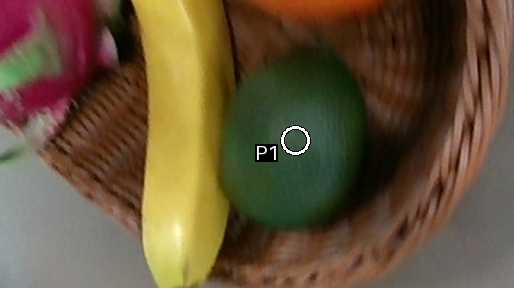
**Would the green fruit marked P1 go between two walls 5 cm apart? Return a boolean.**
false

